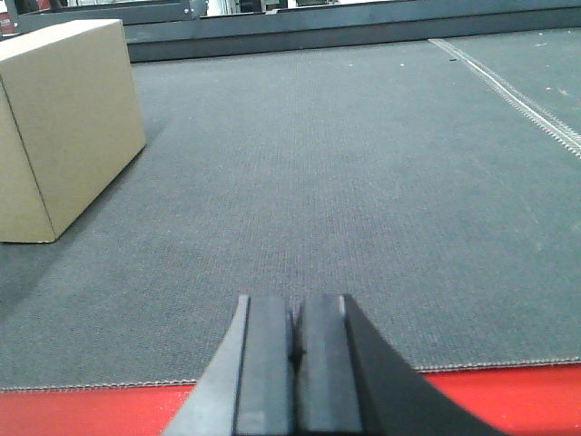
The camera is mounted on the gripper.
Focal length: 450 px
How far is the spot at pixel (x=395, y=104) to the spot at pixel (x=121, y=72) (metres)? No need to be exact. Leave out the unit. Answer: 0.36
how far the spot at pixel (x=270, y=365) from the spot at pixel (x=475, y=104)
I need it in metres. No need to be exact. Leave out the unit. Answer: 0.59
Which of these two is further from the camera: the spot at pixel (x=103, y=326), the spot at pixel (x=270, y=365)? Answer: spot at pixel (x=103, y=326)
